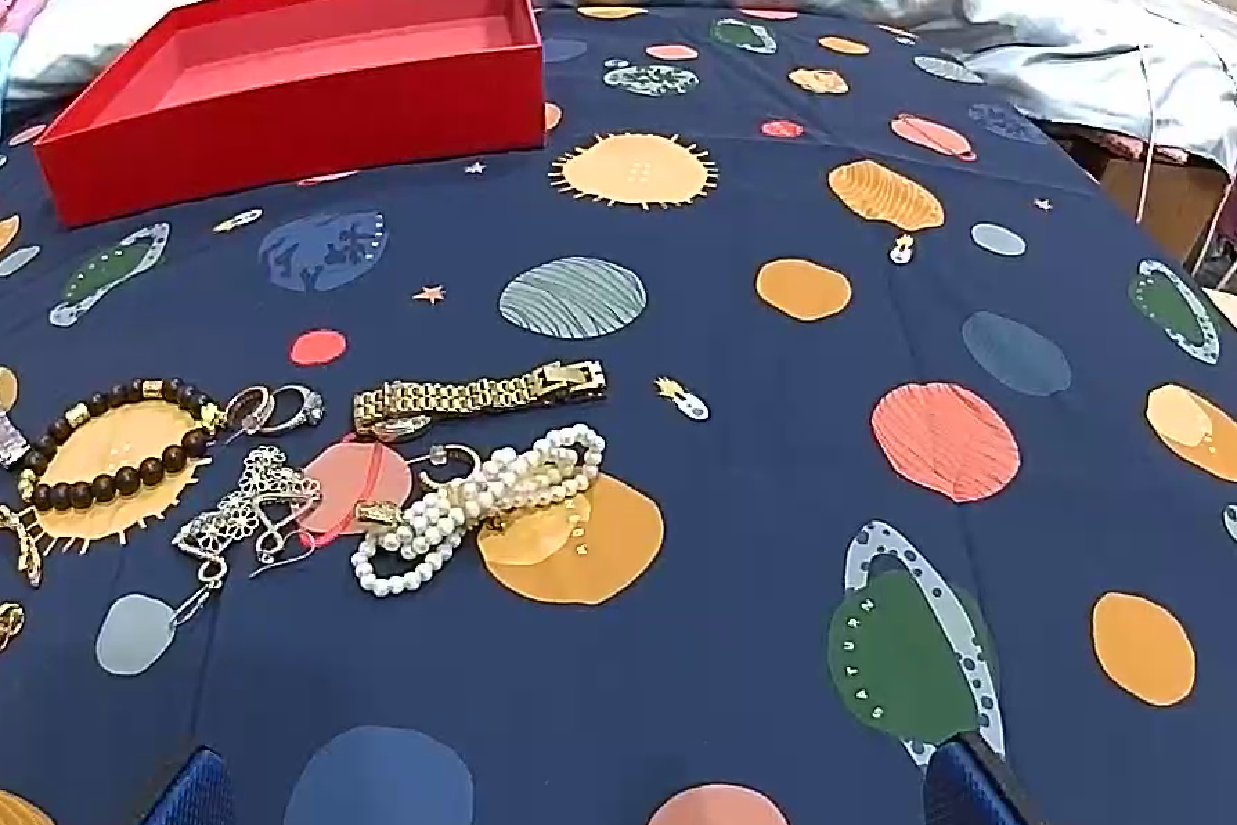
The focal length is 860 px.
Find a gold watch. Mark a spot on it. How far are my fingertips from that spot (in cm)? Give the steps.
Where the fingertips would meet: pixel (587, 750), depth ≈ 12.9 cm
Gold watch: pixel (395, 410), depth ≈ 24.3 cm
Forward = object depth − fingertip depth = 24.3 − 12.9 = 11.4 cm
Right of the fingertips ≈ -5.5 cm
Down from the fingertips ≈ -6.7 cm
Total distance = √(forward² + right² + down²) = √(11.4² + (-5.5)² + (-6.7)²) = 14.3 cm
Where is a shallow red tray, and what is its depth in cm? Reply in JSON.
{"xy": [418, 97], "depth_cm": 33.5}
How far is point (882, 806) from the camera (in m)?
0.167
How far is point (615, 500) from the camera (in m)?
0.226
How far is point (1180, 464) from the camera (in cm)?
23.0
